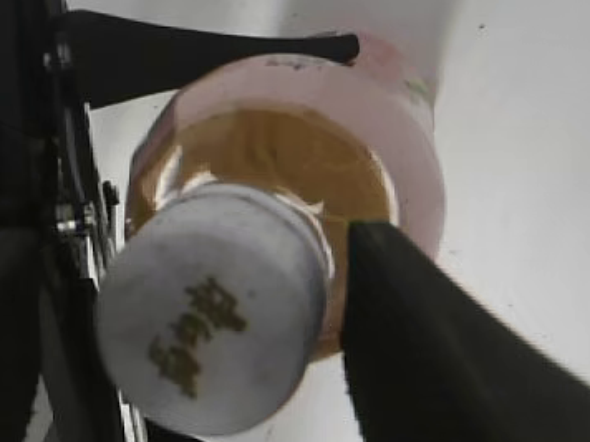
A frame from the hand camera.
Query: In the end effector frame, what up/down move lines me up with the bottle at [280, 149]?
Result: up: 0.3 inches
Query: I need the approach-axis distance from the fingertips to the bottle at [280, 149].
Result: 1.2 inches
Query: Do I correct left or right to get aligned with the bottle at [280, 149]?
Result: right
